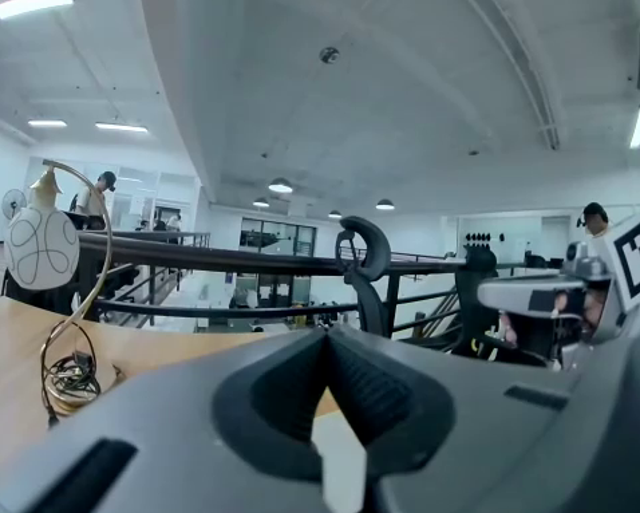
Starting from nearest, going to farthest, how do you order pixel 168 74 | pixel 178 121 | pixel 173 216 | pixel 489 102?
pixel 168 74 → pixel 178 121 → pixel 489 102 → pixel 173 216

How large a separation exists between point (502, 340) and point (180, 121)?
3.121 m

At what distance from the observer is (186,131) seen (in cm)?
183.7

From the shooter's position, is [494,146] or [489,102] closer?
[489,102]

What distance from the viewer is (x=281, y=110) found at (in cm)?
292.3

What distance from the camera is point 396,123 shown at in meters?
3.047

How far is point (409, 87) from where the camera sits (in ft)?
7.167

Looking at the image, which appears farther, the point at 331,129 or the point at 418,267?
the point at 331,129

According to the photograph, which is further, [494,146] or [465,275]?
[494,146]

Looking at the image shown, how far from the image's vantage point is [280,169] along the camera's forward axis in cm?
515.8

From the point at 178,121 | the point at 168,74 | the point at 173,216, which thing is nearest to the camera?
the point at 168,74

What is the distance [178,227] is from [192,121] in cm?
364.8

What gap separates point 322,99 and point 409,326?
3.320 m

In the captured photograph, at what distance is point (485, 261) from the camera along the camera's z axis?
1.201 metres

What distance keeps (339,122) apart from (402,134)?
1.292 metres

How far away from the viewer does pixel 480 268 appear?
3.909ft

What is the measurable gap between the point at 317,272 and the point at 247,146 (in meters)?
4.434

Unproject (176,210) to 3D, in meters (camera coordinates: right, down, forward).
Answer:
(-3.692, -1.069, 4.468)

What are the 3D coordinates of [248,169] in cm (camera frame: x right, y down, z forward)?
(-205.2, -241.9, 519.0)

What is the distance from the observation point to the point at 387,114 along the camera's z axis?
283.8 centimetres

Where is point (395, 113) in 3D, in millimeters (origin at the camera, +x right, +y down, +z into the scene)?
(1292, -2426, 2778)

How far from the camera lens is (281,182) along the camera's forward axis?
4.082 meters

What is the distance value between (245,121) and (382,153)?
9.861 feet
